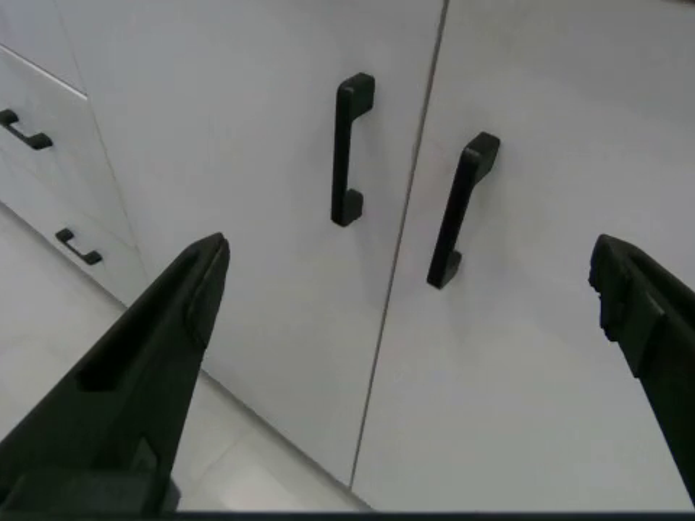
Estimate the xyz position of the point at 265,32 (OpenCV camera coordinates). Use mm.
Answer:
(-49, -137, 288)

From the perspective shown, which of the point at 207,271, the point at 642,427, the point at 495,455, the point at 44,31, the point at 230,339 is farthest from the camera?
the point at 230,339

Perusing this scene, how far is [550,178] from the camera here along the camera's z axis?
0.219 m

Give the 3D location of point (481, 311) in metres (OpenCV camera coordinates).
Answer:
(0.084, 0.033, 0.295)

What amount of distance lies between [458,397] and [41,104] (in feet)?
1.933

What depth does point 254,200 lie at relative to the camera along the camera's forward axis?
400 millimetres

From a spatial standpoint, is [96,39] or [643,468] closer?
[643,468]

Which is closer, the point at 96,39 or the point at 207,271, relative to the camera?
the point at 207,271

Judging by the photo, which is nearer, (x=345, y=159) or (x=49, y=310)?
(x=345, y=159)

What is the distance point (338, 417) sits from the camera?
1.733 ft

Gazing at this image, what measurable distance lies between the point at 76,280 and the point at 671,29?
107.4 centimetres

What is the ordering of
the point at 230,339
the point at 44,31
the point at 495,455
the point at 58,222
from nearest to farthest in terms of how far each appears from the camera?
the point at 495,455, the point at 44,31, the point at 230,339, the point at 58,222

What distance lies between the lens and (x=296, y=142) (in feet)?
1.067

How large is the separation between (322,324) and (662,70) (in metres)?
0.331

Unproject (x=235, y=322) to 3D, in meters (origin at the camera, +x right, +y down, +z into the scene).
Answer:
(-0.133, 0.073, 0.570)

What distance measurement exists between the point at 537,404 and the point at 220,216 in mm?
316

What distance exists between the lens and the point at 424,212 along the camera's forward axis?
0.927ft

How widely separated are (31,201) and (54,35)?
1.613 feet

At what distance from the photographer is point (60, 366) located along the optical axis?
0.882 m

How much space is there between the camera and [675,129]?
174mm

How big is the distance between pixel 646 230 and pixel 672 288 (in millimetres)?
130

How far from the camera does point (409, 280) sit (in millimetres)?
325

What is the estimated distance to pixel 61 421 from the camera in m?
0.074
